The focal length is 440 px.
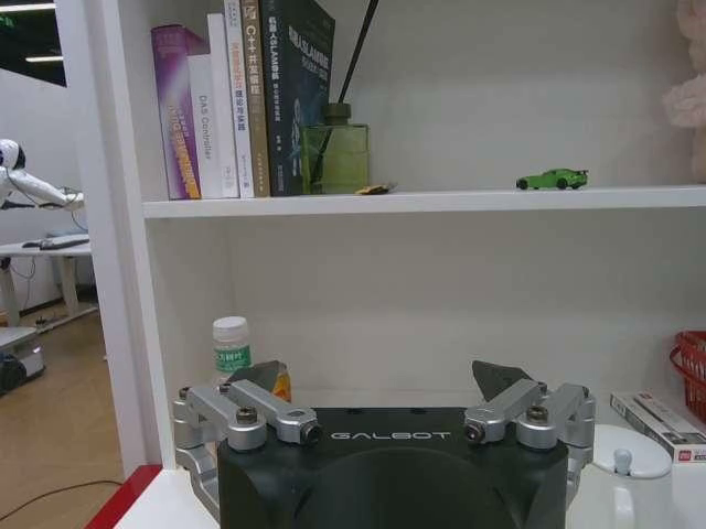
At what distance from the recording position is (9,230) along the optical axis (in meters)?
3.700

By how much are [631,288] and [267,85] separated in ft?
2.053

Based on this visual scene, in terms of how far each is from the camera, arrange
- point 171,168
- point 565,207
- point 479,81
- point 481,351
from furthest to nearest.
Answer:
point 481,351 → point 479,81 → point 171,168 → point 565,207

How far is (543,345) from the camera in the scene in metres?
0.723

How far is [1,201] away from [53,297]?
1966 mm

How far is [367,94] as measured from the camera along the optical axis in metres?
0.675

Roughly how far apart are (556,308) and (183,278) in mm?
578

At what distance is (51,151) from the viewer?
4.092 m

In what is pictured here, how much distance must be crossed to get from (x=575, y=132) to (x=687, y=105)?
150 millimetres

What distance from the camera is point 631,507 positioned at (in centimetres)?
37.8

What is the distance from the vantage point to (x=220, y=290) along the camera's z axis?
70.7cm

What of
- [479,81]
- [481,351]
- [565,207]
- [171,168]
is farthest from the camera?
[481,351]

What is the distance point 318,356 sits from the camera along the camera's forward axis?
30.30 inches

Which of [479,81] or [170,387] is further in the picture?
[479,81]

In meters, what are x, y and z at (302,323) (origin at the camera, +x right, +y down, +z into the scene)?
(-0.090, 0.093, 0.761)

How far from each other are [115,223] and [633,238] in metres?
0.867

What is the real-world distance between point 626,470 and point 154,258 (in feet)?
1.773

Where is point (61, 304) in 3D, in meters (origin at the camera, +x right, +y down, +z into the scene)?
(-2.858, 0.336, 4.196)

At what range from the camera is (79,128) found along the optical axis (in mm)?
728

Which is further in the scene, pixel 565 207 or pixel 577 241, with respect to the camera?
pixel 577 241

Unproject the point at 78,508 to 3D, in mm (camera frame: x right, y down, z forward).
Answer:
(-998, 864, 1559)

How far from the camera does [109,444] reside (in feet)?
6.330

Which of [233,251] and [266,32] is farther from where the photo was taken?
[233,251]
